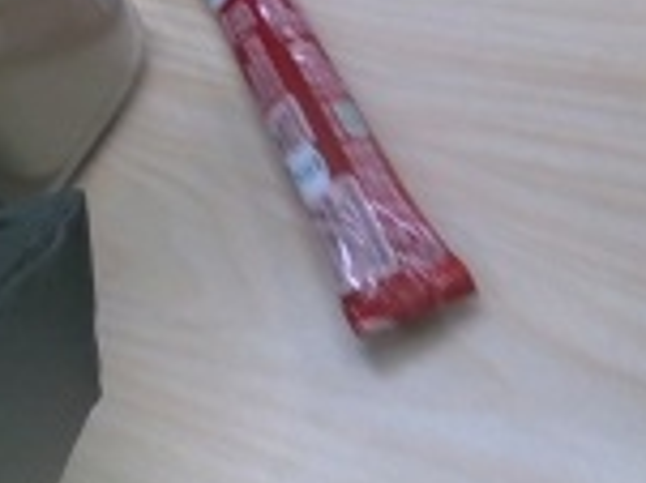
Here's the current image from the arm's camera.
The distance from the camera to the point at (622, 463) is seventeen centimetres.
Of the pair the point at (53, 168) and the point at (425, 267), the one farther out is the point at (53, 168).
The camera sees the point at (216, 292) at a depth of twenty-one centimetres.
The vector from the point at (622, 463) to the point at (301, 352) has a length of seven centimetres.
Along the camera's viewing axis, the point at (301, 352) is twenty centimetres out.
